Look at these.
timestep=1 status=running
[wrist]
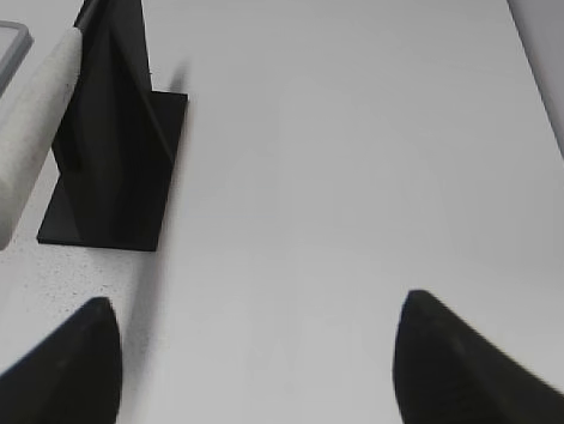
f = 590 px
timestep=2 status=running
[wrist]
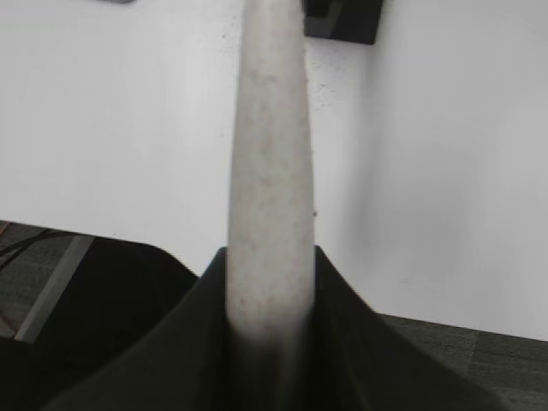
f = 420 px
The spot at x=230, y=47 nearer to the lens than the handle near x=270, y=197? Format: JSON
{"estimate": false}

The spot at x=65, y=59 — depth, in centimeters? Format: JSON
{"estimate_cm": 29.5}

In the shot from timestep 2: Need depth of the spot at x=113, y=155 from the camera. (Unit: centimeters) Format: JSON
{"estimate_cm": 30.8}

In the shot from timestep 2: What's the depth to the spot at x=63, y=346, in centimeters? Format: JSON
{"estimate_cm": 53.0}

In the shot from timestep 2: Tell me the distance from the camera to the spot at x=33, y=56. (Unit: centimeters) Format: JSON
{"estimate_cm": 29.6}

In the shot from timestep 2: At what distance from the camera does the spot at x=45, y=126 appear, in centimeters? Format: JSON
{"estimate_cm": 30.6}

